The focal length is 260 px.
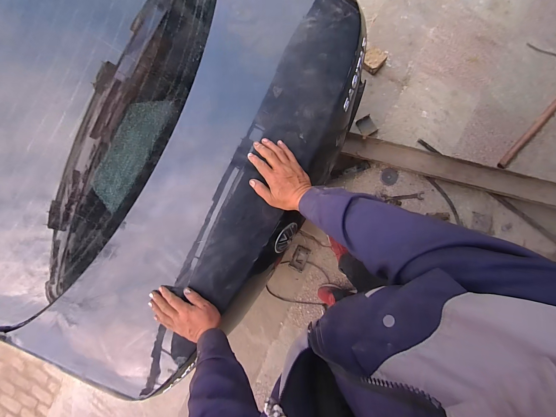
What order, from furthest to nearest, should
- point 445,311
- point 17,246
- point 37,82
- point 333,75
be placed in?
point 17,246 → point 37,82 → point 333,75 → point 445,311

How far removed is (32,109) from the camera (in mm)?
1587

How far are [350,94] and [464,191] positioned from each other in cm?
106.3

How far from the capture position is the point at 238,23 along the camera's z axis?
628 millimetres

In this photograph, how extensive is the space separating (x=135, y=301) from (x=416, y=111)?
1.51m

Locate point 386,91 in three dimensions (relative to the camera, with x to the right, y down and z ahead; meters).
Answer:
(0.599, -0.643, 1.436)

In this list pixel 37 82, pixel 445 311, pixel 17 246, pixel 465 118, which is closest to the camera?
pixel 445 311

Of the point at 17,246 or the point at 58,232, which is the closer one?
the point at 58,232

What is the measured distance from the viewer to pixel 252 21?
63.1cm

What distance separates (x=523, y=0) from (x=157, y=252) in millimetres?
2106

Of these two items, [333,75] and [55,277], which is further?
[55,277]

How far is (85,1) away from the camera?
1419 mm

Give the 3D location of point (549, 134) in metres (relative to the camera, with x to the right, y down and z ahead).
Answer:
(1.393, -0.380, 1.336)

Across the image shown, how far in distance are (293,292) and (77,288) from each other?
105.7cm

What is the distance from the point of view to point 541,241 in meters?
1.33

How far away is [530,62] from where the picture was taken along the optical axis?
4.436 feet

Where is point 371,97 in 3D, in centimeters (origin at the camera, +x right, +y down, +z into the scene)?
(52.4, -62.3, 146.0)

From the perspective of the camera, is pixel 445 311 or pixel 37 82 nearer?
pixel 445 311

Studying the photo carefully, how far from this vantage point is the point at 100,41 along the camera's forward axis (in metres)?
1.50

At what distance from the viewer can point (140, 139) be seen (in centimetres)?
63.5

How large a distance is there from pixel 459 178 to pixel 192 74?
1.38 meters

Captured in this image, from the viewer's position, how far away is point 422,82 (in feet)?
4.62

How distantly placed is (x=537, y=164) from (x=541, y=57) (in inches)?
21.89
